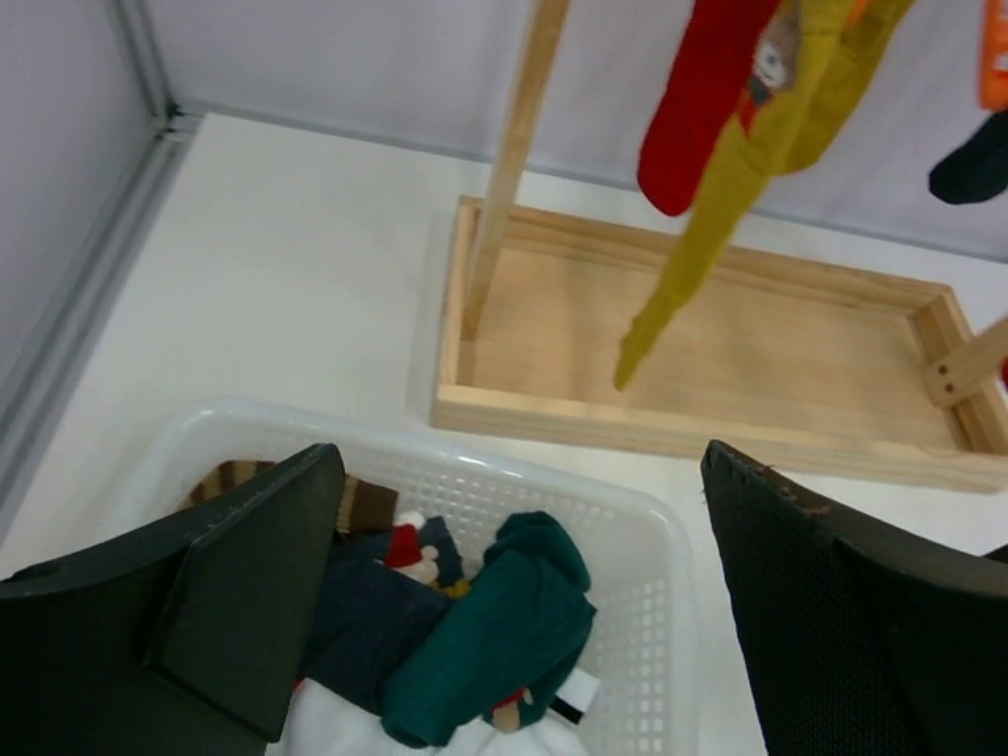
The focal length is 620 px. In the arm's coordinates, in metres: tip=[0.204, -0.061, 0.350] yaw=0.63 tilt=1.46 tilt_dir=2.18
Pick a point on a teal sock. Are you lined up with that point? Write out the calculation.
Teal sock: pixel (504, 630)
Going straight down, the gripper lands at: (424, 649)
Gap right in the picture ≈ 0.050 m
Gap up in the picture ≈ 0.016 m
Picture right, in the arm's axes = (cos(yaw), sin(yaw)) = (cos(0.63), sin(0.63)) = (0.808, 0.589)
Picture up, in the arm's axes = (-sin(yaw), cos(yaw)) = (-0.589, 0.808)
Move = gap right * picture right + gap up * picture up = 0.050 * (0.808, 0.589) + 0.016 * (-0.589, 0.808) = (0.031, 0.042) m
Goal = tip + move = (0.204, -0.061) + (0.031, 0.042) = (0.235, -0.019) m
Distance to move = sqrt(0.031^2 + 0.042^2) = 0.052 m
Lined up (within 0.02 m)? 0.052 >= 0.02, so no
